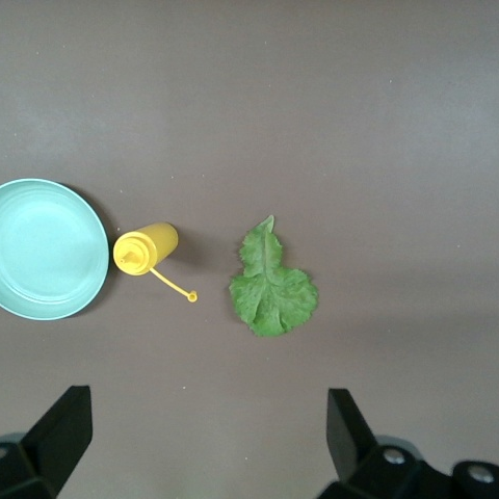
Viewed in portrait after a clockwise quarter-turn, does the yellow squeeze bottle at <140, 248> lie toward the top or bottom? -> Top
From the viewpoint of someone looking back toward the camera, is the yellow squeeze bottle at <140, 248> left of the green lettuce leaf? -> No
If someone said the camera shows the green lettuce leaf on the gripper's right, would you agree or disagree? -> Agree
